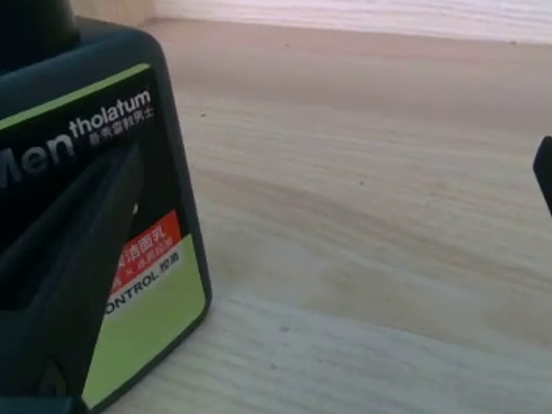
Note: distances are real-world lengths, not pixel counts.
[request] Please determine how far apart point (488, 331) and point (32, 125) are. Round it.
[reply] About 0.15 m apart.
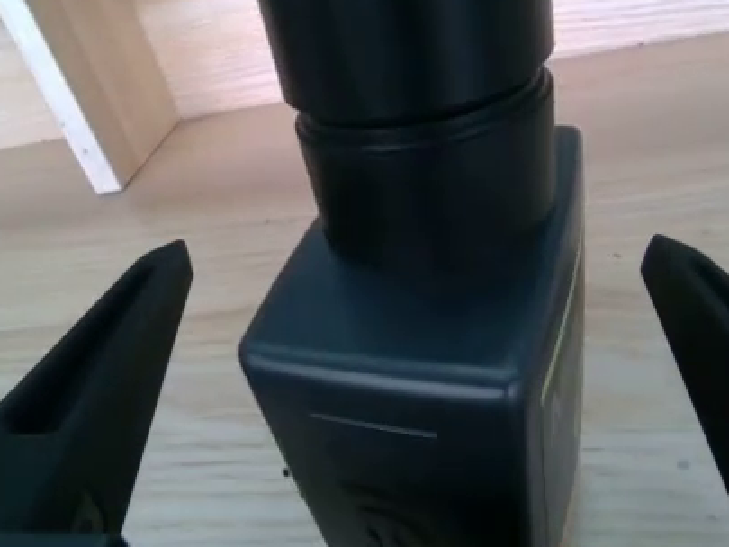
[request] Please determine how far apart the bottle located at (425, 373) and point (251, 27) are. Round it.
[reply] About 0.39 m apart.
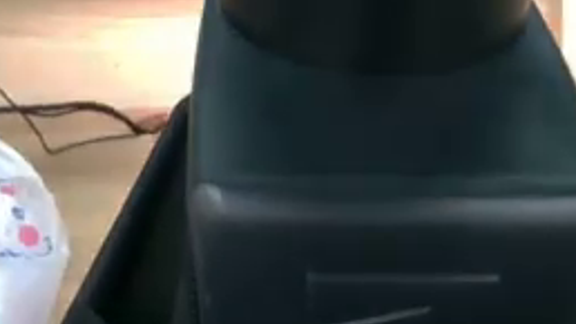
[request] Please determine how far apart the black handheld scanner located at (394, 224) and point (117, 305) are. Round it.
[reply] About 0.04 m apart.
